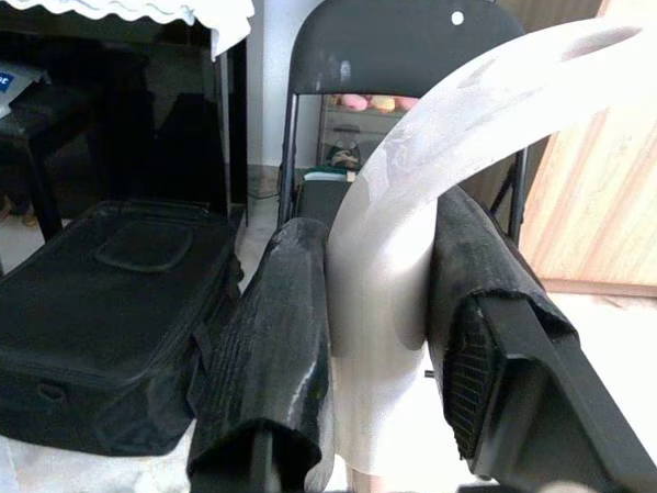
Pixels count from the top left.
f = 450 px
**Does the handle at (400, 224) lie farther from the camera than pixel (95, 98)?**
no

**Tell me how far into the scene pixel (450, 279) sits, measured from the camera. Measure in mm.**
68 millimeters

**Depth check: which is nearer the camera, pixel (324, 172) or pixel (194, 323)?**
pixel (194, 323)

